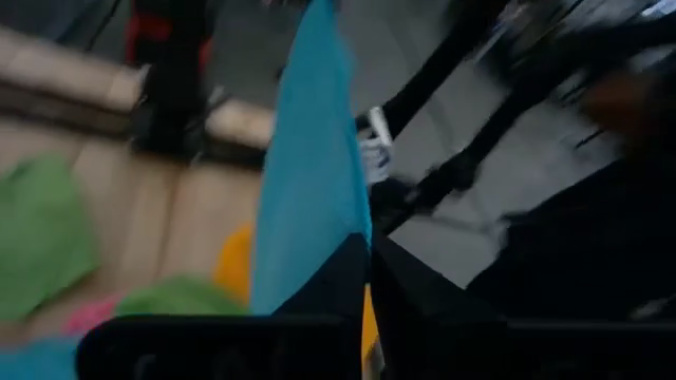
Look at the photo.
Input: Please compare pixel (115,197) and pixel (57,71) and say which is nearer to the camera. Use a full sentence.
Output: Depth-wise, of pixel (115,197) and pixel (57,71), the nearer is pixel (115,197).
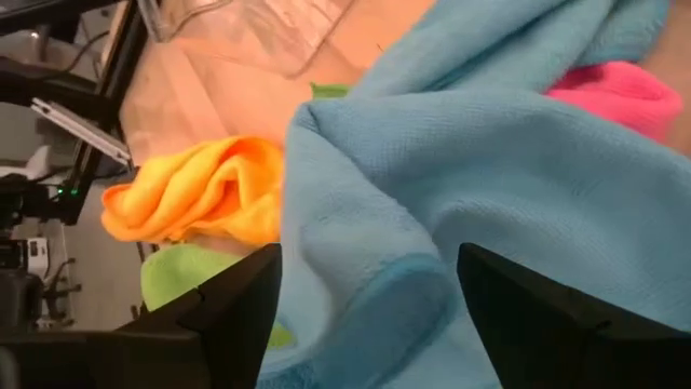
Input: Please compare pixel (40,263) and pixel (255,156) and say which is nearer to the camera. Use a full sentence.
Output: Depth-wise, of pixel (40,263) and pixel (255,156), the nearer is pixel (255,156).
